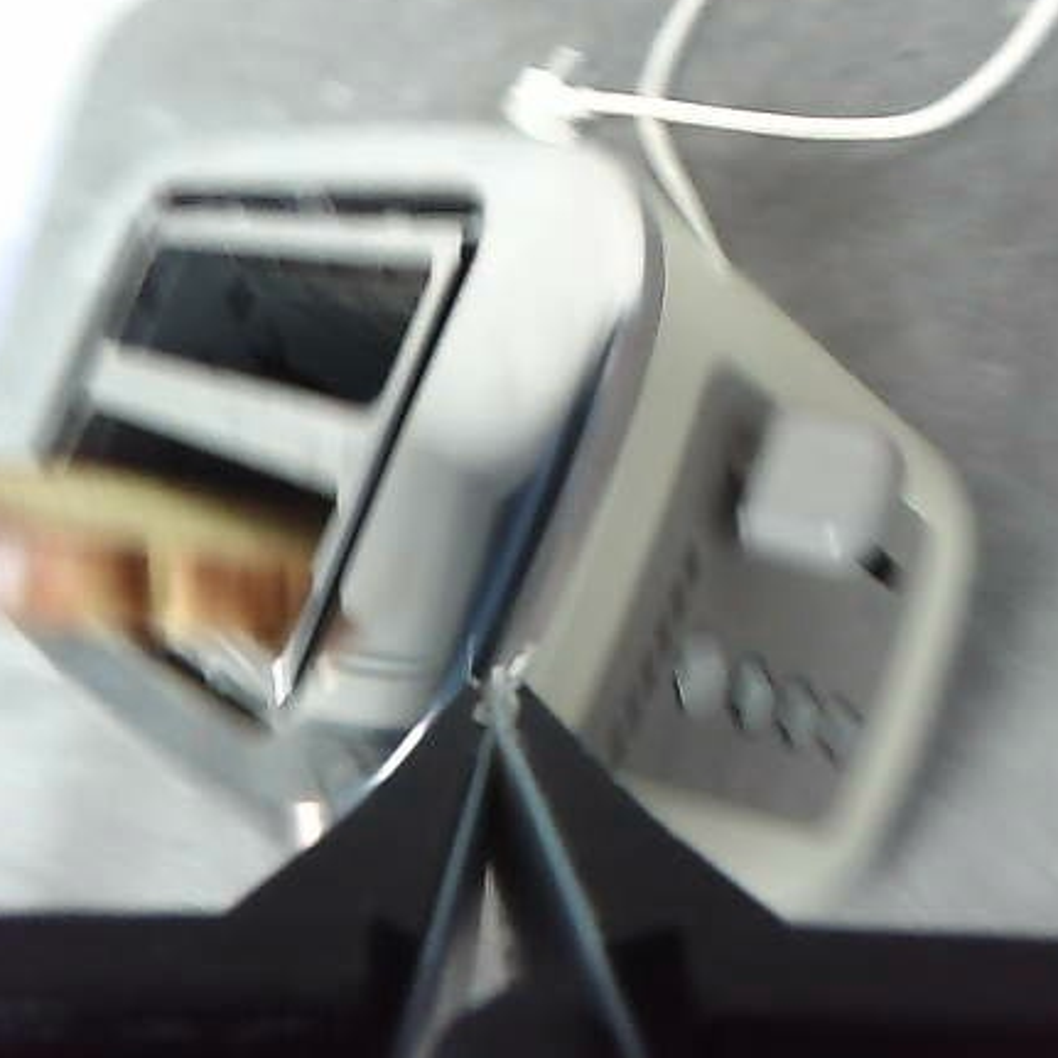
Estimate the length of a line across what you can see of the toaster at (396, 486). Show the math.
Actual size ≈ 27.7 cm
Opposite edges: (38, 439), (968, 563)
Size in pixels = sqrt((968 - 38)^2 + (563 - 439)^2) = 938 px
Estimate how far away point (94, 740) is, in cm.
63.4
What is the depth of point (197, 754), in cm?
24.4
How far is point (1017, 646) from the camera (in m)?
0.314
